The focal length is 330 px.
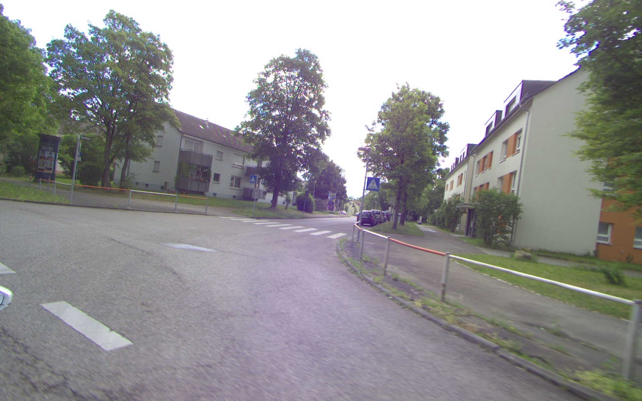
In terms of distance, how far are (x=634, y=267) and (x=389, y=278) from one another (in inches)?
663

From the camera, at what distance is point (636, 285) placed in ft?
34.0

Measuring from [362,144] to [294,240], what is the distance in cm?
1374

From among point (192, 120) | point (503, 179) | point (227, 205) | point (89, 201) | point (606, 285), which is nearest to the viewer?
point (606, 285)

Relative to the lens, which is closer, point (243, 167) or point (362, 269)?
point (362, 269)

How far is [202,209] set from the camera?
81.2 feet

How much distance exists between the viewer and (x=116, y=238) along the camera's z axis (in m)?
8.77

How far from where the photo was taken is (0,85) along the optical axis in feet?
69.1

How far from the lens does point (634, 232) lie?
18.9m

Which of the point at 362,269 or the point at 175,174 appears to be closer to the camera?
the point at 362,269

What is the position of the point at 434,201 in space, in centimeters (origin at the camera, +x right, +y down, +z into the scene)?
(2658, -194, 7813)

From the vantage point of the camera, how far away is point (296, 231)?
17.8 meters

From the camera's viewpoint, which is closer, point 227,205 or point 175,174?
point 227,205

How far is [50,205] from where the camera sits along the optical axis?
16016 millimetres

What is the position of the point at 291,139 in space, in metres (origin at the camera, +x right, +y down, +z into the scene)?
(-3.29, -7.10, 34.67)

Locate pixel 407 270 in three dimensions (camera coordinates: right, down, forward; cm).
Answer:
(230, 159, 894)

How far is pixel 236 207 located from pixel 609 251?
92.2ft

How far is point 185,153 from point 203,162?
2008 millimetres

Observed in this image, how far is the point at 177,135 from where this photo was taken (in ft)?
111

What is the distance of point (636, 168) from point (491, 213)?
13.3 m

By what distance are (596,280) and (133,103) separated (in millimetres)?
31694

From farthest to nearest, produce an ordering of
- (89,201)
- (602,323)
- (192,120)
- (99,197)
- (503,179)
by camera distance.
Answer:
(192,120), (503,179), (99,197), (89,201), (602,323)

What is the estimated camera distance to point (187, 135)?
3411 cm
